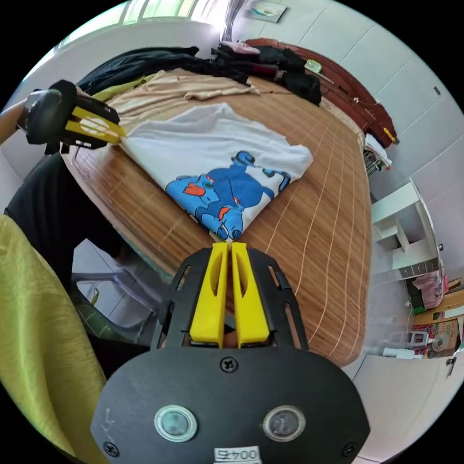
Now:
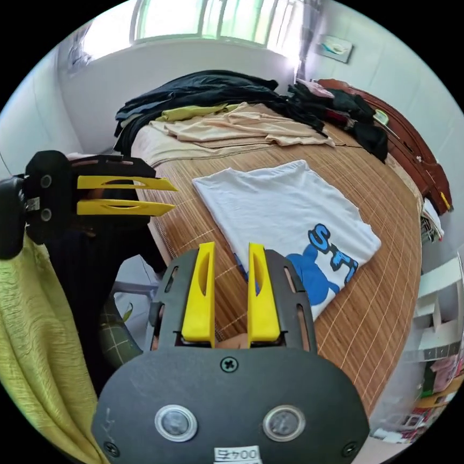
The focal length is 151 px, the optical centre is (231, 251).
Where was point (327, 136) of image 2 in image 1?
[250, 85]
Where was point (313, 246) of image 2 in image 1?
[237, 164]
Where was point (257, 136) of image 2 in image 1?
[176, 96]
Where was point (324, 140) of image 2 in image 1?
[247, 89]
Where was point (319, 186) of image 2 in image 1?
[241, 123]
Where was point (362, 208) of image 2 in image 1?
[290, 137]
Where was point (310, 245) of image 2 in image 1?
[234, 164]
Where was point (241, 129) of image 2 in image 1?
[159, 94]
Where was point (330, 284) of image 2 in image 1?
[265, 189]
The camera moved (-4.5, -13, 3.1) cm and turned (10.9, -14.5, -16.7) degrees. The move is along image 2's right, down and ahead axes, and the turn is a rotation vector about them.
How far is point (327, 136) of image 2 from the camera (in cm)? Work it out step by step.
Same point in image 1: (250, 85)
Lens distortion: too large to triangulate
Depth by eye ≈ 75.4 cm
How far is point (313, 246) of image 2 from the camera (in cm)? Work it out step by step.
Same point in image 1: (237, 164)
Lens distortion: too large to triangulate
Depth by eye ≈ 37.9 cm
